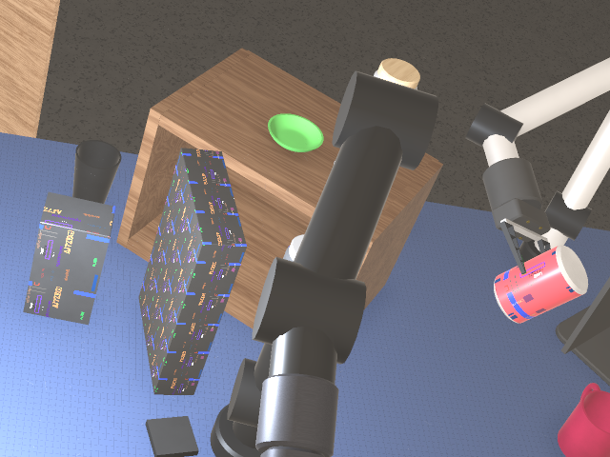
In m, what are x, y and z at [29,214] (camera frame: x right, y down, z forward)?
(-0.408, -0.020, 1.620)

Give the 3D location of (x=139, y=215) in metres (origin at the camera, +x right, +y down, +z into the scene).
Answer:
(-0.242, -0.019, 1.606)

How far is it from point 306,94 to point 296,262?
643 millimetres

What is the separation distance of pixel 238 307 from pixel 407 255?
0.359 m

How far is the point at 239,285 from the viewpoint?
5.300 feet

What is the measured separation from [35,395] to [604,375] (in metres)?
0.877

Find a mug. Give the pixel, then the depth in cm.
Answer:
(582, 430), 154.2 cm

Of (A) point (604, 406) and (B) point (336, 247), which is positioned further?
(A) point (604, 406)

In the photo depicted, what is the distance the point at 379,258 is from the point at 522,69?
256.3cm

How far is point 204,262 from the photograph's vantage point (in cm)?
128.7

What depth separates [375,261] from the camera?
1.506m

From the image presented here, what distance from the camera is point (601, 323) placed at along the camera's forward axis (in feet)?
5.164

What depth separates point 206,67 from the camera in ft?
10.950

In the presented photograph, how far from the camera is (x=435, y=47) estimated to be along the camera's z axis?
3.861 metres

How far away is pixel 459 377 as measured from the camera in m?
1.633

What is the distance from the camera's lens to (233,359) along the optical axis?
152.6 centimetres

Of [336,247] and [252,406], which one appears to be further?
[252,406]

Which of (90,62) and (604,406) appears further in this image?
(90,62)
